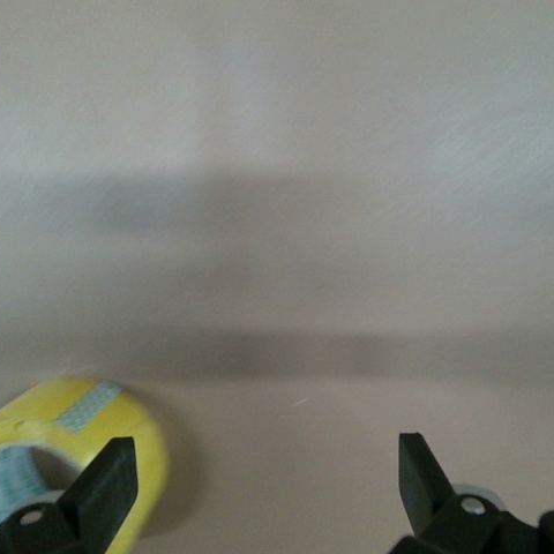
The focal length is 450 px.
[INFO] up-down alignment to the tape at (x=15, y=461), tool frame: Down by 6 centimetres
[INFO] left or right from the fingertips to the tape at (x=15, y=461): Left
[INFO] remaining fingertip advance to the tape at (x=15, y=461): 9 centimetres
